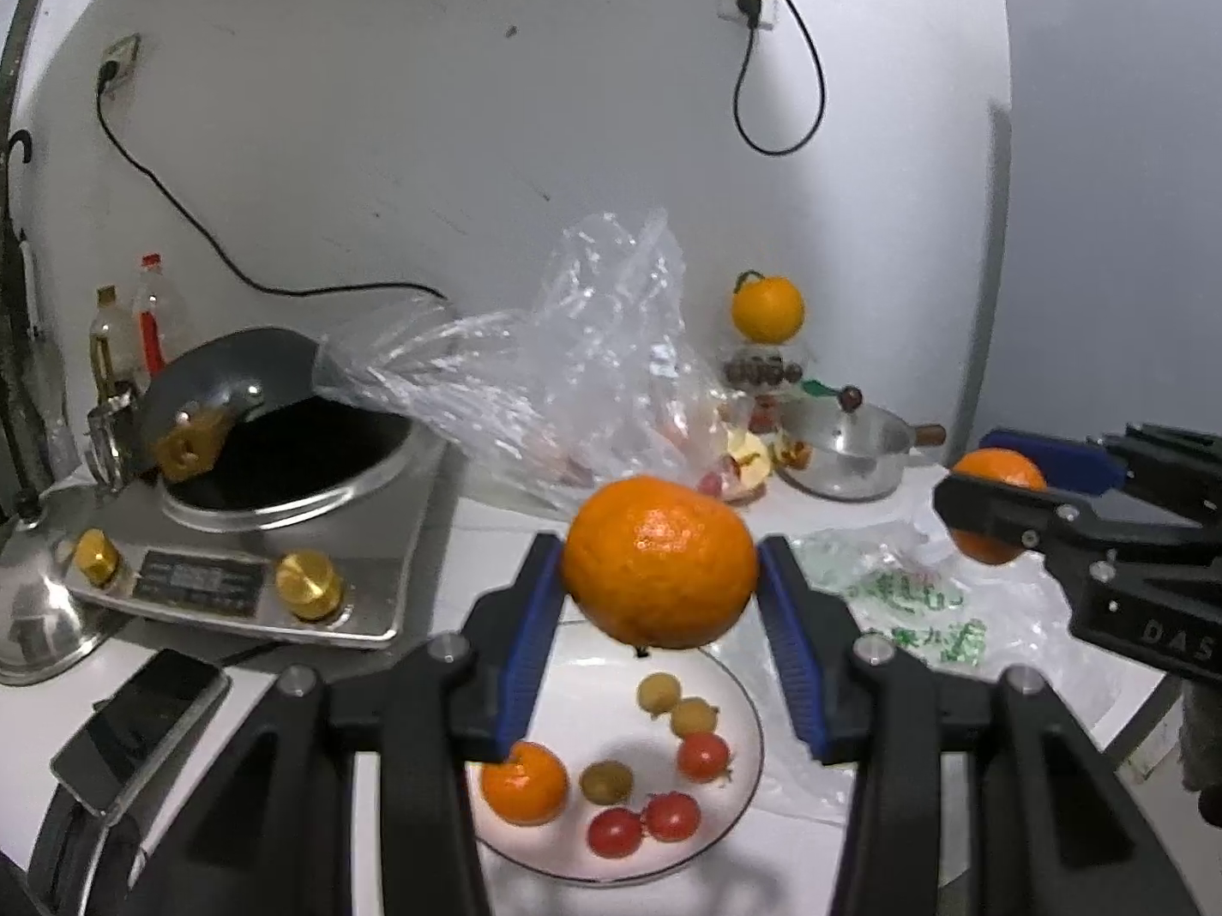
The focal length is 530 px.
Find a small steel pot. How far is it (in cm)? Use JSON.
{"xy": [848, 448], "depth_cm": 53.4}
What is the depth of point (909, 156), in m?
0.75
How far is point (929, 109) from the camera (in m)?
0.72
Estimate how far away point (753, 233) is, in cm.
72.7
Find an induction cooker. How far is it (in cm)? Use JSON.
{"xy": [258, 575], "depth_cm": 25.4}
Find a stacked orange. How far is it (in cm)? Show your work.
Location: (767, 308)
Opposite edges: (730, 308), (805, 313)
Span in the image = sqrt((805 - 730)^2 + (313 - 308)^2) = 75 px
Physical span: about 9.7 cm
Depth = focal length * physical span / span in the image = 530 * 9.7 / 75 = 68.5 cm
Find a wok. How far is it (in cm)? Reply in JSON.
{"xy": [231, 377], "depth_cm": 35.9}
